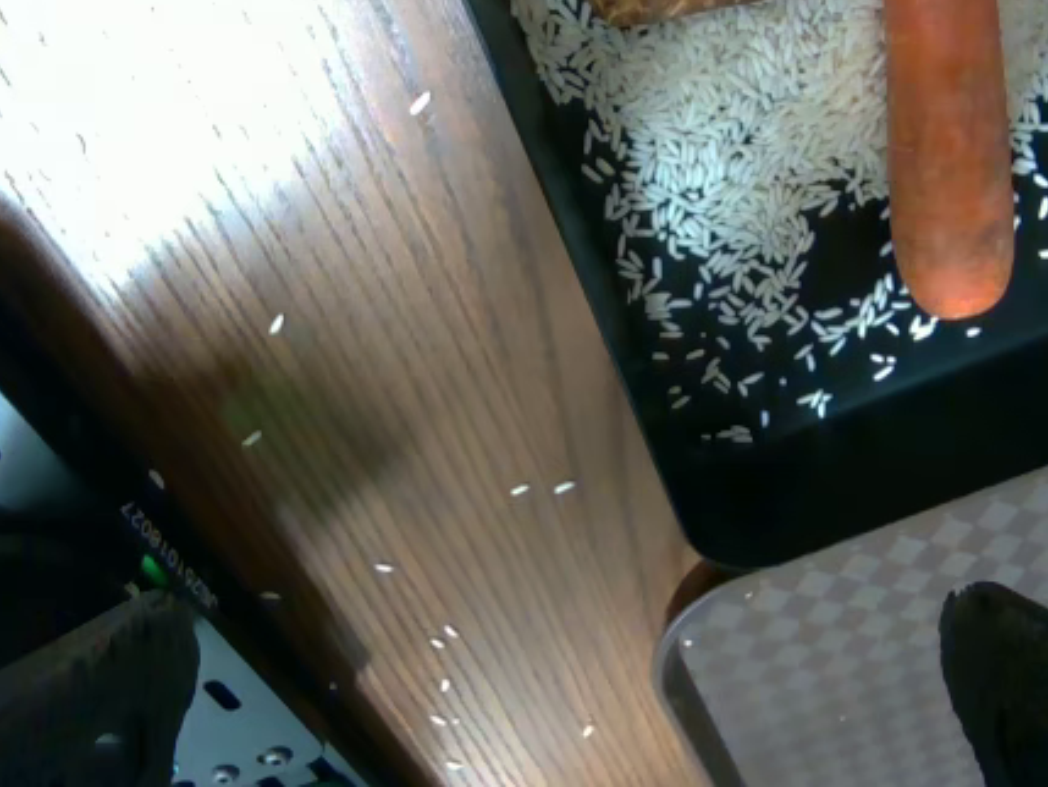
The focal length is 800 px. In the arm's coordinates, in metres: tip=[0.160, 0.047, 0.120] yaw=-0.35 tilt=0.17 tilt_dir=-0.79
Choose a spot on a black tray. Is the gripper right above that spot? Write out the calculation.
Black tray: pixel (1007, 399)
Spot straight below the gripper: (490, 223)
Offset right in the picture ~ 0.155 m
Offset up in the picture ~ -0.058 m
Picture right, in the arm's axes = (cos(yaw), sin(yaw)) = (cos(-0.35), sin(-0.35)) = (0.939, -0.343)
Picture up, in the arm's axes = (-sin(yaw), cos(yaw)) = (0.343, 0.939)
Move = offset right * picture right + offset up * picture up = 0.155 * (0.939, -0.343) + (-0.058) * (0.343, 0.939) = (0.126, -0.108) m
New position = tip + move = (0.160, 0.047) + (0.126, -0.108) = (0.286, -0.061) m
Length of the move = sqrt(0.126**2 + (-0.108)**2) = 0.166 m
Lined up (within 0.02 m)? 0.166 >= 0.02, so no
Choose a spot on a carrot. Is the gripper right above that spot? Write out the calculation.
Carrot: pixel (951, 208)
Spot straight below the gripper: (490, 223)
Offset right in the picture ~ 0.109 m
Offset up in the picture ~ 0.011 m
Picture right, in the arm's axes = (cos(yaw), sin(yaw)) = (cos(-0.35), sin(-0.35)) = (0.939, -0.343)
Picture up, in the arm's axes = (-sin(yaw), cos(yaw)) = (0.343, 0.939)
Move = offset right * picture right + offset up * picture up = 0.109 * (0.939, -0.343) + 0.011 * (0.343, 0.939) = (0.106, -0.027) m
New position = tip + move = (0.160, 0.047) + (0.106, -0.027) = (0.266, 0.020) m
Length of the move = sqrt(0.106**2 + (-0.027)**2) = 0.109 m
Lined up (within 0.02 m)? 0.109 >= 0.02, so no
